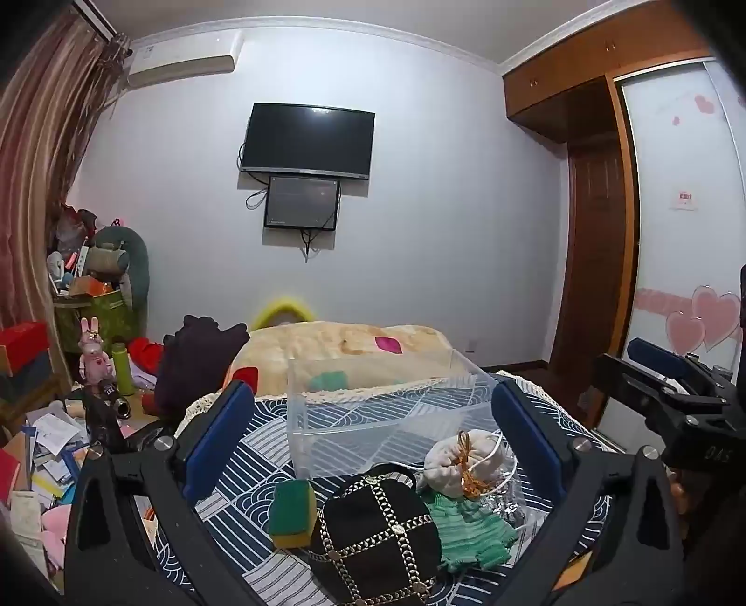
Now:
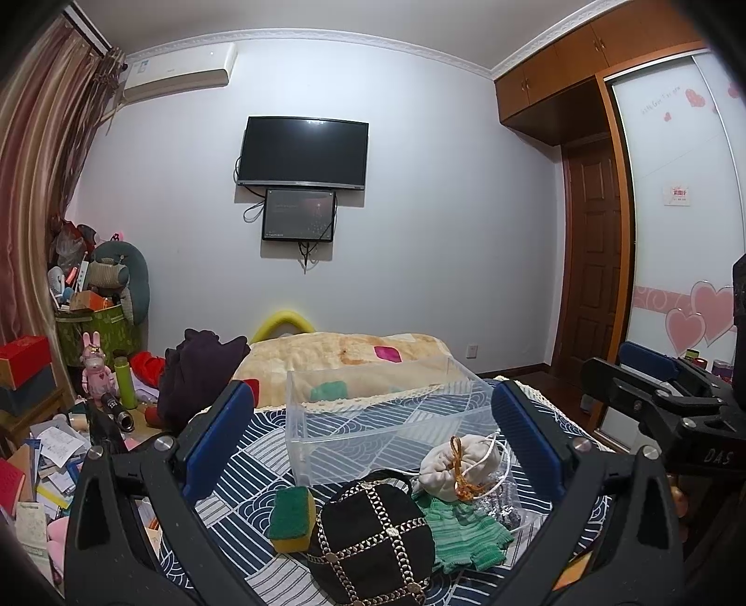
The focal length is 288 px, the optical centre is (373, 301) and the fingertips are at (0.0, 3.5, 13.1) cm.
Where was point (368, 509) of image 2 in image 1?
[373, 506]
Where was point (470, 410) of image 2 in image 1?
[473, 405]
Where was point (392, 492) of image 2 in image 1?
[398, 488]
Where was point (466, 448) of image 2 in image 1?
[473, 443]
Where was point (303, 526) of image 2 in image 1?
[304, 521]
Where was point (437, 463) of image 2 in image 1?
[442, 458]
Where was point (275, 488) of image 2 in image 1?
[274, 480]
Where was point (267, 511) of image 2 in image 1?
[266, 504]
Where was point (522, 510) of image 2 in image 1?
[527, 507]
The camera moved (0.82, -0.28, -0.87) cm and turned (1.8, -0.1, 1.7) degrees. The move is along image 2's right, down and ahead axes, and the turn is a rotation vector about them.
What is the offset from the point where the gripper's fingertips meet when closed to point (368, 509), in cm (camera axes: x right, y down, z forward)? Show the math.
Match in image 1: (373, 506)
Lens distortion: too large to triangulate
Estimated depth ≈ 17.2 cm
Right of the camera ≈ -0.4 cm
Down from the camera ≈ 15.4 cm
Offset = (right, down, depth) - fingertips = (-0.4, 15.4, 17.2) - (0.0, 3.5, 13.1) = (-0.4, 11.9, 4.1) cm
Between the fingers? no
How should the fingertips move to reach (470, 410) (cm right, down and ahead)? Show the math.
Match in image 1: (473, 405)
Lens distortion: small
With the camera's turn undone = (473, 405) rotated by (-1.8, 0.1, -1.7) degrees = (478, 412)
Parallax in x = 478 - 470 = 8 px, too small to triangulate
Estimated depth ≈ 29.4 cm
Right of the camera ≈ 10.9 cm
Down from the camera ≈ 12.3 cm
Offset = (right, down, depth) - fingertips = (10.9, 12.3, 29.4) - (0.0, 3.5, 13.1) = (10.9, 8.8, 16.3) cm
Between the fingers? no
